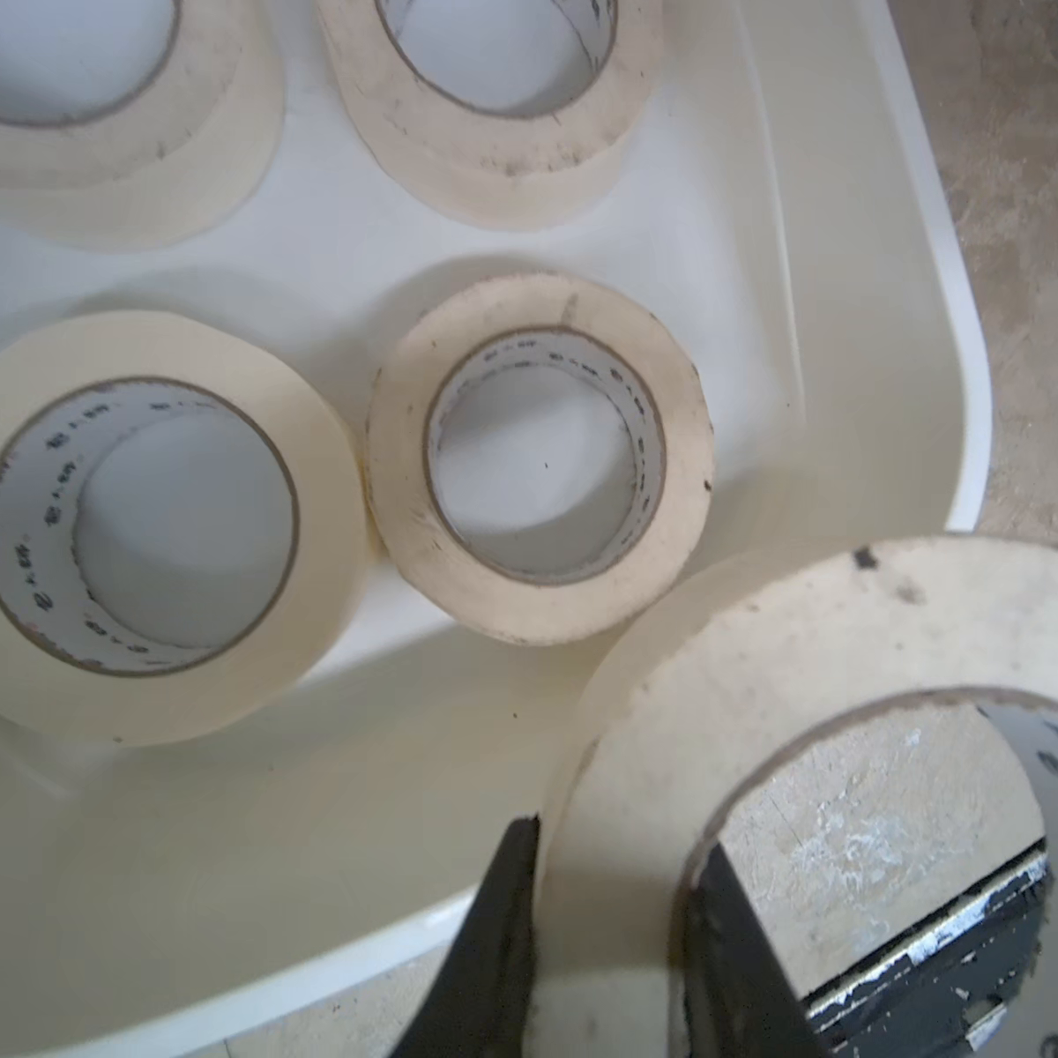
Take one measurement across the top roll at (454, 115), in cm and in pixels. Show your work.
Actual span ≈ 9.8 cm
Edges: (349, 115), (640, 115)
Span in the image = 640 − 349 = 291 px
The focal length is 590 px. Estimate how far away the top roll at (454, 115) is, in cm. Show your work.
Distance = focal length × actual span ÷ span in the image = 590 × 9.8 ÷ 291 = 19.9 cm
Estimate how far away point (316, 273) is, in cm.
21.6
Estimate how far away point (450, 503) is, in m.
0.222
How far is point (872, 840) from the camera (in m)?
0.260
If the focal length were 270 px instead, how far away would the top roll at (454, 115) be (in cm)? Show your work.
Distance = focal length × actual span ÷ span in the image = 270 × 9.8 ÷ 291 = 9.1 cm
